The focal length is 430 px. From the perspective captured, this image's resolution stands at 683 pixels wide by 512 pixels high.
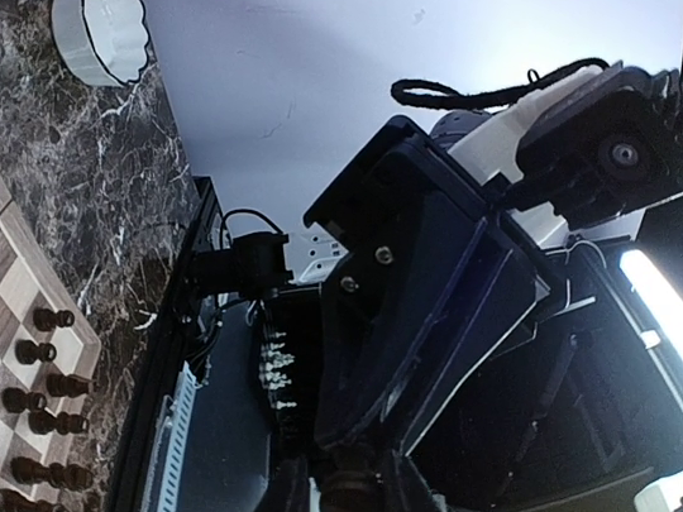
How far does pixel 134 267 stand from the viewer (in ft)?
1.42

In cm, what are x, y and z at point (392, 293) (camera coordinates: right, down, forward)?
(1.5, 1.1, 12.6)

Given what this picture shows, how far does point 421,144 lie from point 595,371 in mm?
3547

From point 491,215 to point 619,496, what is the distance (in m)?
3.43

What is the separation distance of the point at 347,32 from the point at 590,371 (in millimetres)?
3416

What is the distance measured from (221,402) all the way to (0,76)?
54.8 centimetres

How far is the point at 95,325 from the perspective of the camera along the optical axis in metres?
0.34

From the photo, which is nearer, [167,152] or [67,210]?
[67,210]

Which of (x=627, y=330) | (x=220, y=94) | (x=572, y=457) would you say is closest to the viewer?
(x=220, y=94)

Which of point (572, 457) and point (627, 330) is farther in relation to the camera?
point (572, 457)

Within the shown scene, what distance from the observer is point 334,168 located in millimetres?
757

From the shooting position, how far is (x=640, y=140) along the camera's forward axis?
3.49 inches

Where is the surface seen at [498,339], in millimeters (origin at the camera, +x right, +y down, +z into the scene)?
(49, 26, 128)

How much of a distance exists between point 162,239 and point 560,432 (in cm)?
387.9

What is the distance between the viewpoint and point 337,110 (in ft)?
2.25

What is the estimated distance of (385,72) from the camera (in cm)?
65.1

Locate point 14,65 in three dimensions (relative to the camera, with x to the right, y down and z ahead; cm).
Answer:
(-25.0, -14.5, 24.4)

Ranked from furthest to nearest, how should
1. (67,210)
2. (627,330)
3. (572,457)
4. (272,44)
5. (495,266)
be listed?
(572,457), (627,330), (272,44), (67,210), (495,266)

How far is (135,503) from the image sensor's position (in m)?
0.34

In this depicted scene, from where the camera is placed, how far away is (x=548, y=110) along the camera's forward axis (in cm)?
11.8

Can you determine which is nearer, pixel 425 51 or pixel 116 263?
pixel 116 263

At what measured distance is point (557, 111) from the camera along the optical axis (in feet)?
0.35

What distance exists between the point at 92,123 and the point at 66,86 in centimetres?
5.2
